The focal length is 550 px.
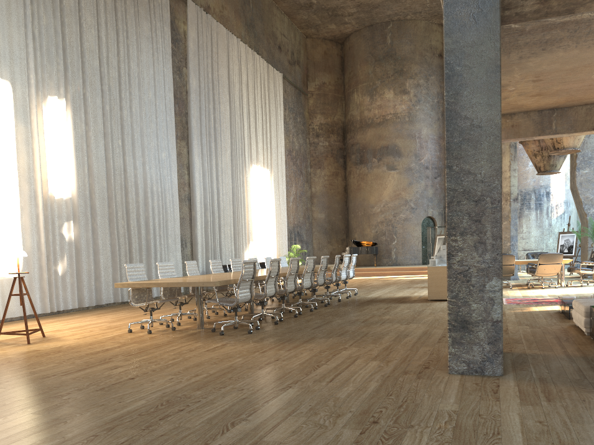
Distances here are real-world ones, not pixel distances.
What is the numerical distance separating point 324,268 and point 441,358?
5970mm

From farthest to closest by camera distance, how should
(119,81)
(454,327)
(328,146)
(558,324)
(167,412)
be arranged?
(328,146)
(119,81)
(558,324)
(454,327)
(167,412)

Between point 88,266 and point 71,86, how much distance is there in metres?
3.82

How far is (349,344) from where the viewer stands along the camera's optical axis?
6.33 metres

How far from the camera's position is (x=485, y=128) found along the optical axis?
4631 millimetres

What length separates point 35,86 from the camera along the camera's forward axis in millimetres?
10971

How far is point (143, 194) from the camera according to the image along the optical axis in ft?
46.3

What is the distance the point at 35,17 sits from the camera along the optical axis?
36.8 feet

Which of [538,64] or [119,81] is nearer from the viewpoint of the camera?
[538,64]

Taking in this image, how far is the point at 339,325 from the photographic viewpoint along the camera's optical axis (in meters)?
8.01

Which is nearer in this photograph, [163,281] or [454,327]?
[454,327]

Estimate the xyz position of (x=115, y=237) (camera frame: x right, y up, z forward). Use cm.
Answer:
(-424, -36, 1280)

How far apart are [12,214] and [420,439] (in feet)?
31.0

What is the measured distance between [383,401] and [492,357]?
1.24 metres

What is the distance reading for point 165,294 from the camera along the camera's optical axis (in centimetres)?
886

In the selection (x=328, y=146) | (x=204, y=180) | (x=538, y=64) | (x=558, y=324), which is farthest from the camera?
(x=328, y=146)

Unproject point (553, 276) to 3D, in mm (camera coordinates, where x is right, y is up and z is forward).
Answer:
(8632, -1836, 18365)

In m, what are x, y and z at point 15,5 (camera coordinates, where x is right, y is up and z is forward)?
(-5.25, 4.01, 10.80)

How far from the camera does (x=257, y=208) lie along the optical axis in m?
20.8

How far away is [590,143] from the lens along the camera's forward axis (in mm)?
17093

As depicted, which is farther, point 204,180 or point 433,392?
point 204,180

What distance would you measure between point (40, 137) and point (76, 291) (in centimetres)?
316

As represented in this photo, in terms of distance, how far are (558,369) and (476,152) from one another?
2.01 m
